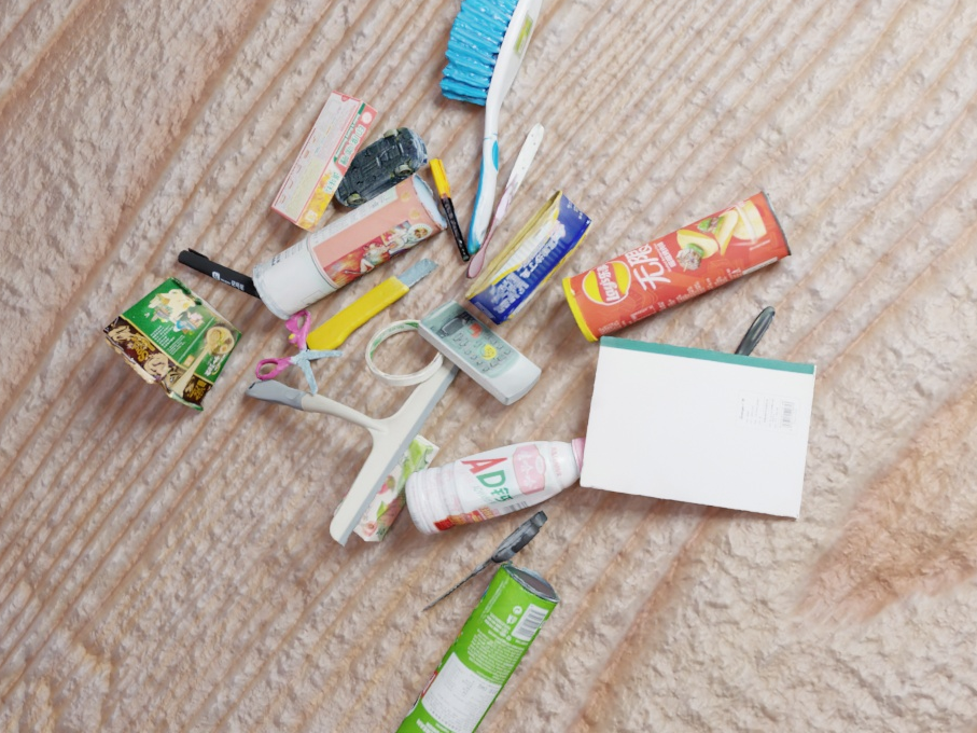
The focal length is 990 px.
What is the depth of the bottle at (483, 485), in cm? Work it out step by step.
Edge pixels: (408, 506), (582, 459)
Actual size parallel to the image plane ≈ 18.4 cm
Size in the image = sqrt((582 - 408)^2 + (506 - 459)^2) = 180 px
Distance = focal length * actual size / size in the image = 990 * 18.4 / 180 = 101.2 cm
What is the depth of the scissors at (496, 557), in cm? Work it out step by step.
Edge pixels: (427, 610), (543, 511)
Actual size parallel to the image plane ≈ 15.5 cm
Size in the image = sqrt((543 - 427)^2 + (610 - 511)^2) = 153 px
Distance = focal length * actual size / size in the image = 990 * 15.5 / 153 = 100.3 cm
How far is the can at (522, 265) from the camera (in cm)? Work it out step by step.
Edge pixels: (576, 206), (480, 311)
Actual size parallel to the image plane ≈ 14.7 cm
Size in the image = sqrt((576 - 480)^2 + (311 - 206)^2) = 142 px
Distance = focal length * actual size / size in the image = 990 * 14.7 / 142 = 102.5 cm
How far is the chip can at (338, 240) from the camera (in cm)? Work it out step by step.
Edge pixels: (257, 296), (434, 198)
Actual size parallel to the image plane ≈ 22.5 cm
Size in the image = sqrt((434 - 257)^2 + (296 - 198)^2) = 202 px
Distance = focal length * actual size / size in the image = 990 * 22.5 / 202 = 110.3 cm
